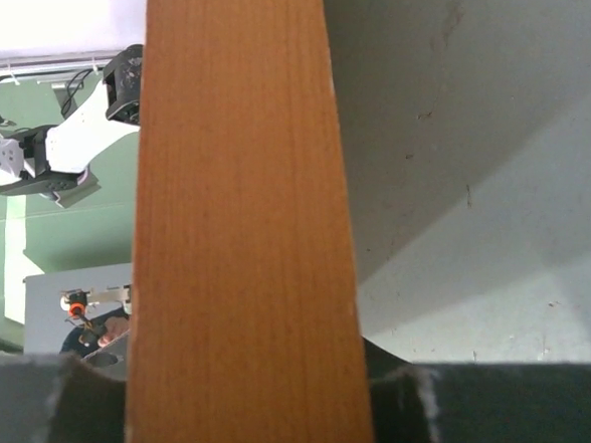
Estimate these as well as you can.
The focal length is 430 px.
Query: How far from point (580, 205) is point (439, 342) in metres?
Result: approx. 0.082m
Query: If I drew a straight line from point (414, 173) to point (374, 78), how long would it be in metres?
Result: approx. 0.049m
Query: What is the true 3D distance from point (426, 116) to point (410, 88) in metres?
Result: approx. 0.014m
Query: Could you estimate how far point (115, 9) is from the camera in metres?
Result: approx. 0.754m
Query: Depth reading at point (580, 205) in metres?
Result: approx. 0.102m
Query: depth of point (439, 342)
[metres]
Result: approx. 0.168m
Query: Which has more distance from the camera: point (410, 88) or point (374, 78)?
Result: point (374, 78)
